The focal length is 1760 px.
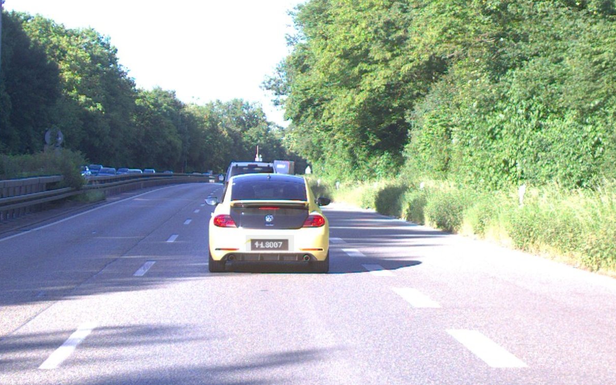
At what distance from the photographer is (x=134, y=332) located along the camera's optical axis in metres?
16.4

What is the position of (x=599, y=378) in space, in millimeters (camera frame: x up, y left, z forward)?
(-1376, -2177, 13192)

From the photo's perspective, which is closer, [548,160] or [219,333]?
[219,333]

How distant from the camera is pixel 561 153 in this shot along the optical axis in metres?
49.2

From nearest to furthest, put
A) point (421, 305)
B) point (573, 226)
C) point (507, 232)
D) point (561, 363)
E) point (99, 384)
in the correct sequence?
point (99, 384) → point (561, 363) → point (421, 305) → point (573, 226) → point (507, 232)

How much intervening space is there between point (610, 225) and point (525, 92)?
2533 centimetres

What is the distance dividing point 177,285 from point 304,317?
204 inches

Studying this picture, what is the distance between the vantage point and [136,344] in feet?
50.0

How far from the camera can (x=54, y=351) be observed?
14721 millimetres

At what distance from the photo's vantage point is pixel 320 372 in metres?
13.2

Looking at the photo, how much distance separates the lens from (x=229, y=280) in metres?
24.3

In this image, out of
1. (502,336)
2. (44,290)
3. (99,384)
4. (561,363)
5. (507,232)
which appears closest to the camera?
(99,384)

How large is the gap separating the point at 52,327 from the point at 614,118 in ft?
100.0

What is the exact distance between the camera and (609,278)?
2528 cm

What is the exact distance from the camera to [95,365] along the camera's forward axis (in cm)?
1368

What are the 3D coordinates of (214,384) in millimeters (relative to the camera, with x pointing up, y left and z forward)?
(-1357, 667, 12510)

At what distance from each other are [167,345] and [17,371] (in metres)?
2.37

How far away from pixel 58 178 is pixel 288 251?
29.8m

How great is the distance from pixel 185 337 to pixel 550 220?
17.9 m

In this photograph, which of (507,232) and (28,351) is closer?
(28,351)

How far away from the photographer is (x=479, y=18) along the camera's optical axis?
52781 millimetres

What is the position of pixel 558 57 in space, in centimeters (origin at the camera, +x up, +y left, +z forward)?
(391, -729, 5150)

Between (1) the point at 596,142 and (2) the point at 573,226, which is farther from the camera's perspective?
(1) the point at 596,142
